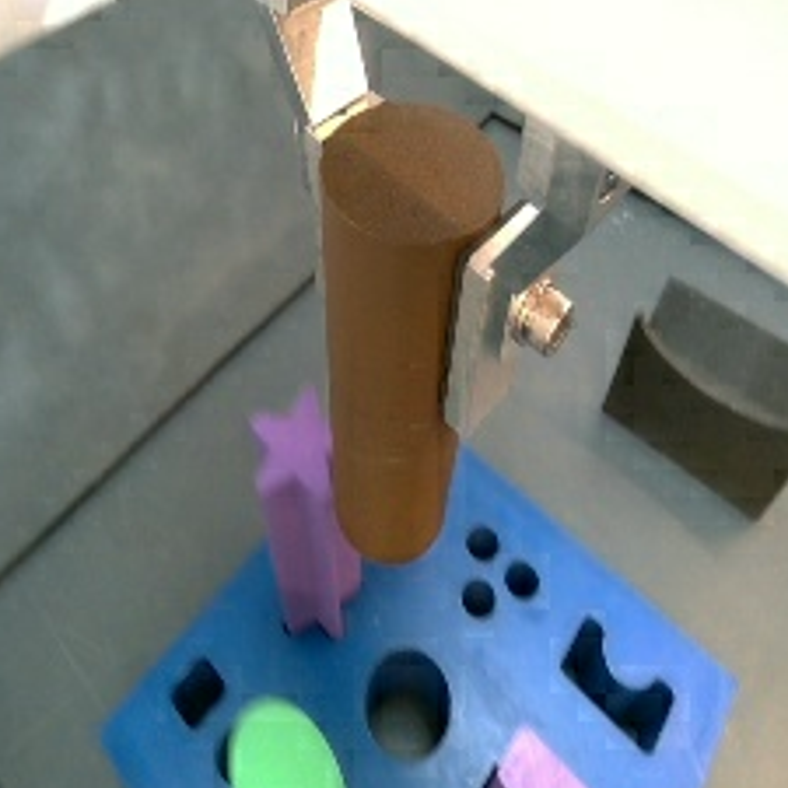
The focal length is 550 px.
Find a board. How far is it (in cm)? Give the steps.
Pixel: (688, 681)
Edge pixels: (155, 668), (723, 668)
Apparent span = 723 − 155 = 568 px
True span ≈ 29.0 cm
Distance from the camera = focal length × true span ÷ apparent span = 550 × 29.0 ÷ 568 = 28.1 cm
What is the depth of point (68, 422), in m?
0.379
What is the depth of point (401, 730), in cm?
30.7
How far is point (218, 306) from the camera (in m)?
0.441
